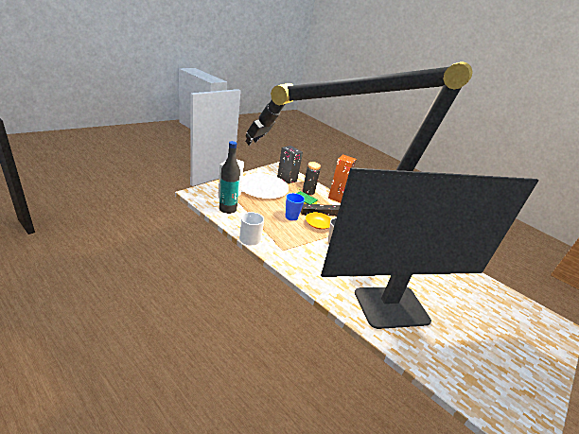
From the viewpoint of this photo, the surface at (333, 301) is 1.1 m away.
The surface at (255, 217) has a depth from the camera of 1.3 m.
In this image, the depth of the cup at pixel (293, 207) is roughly 1.5 m.
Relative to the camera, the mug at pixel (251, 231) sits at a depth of 1.3 m.
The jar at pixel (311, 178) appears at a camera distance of 1.7 m.
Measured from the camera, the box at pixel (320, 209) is 1.6 m away.
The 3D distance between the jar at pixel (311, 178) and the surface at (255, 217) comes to 0.4 m.
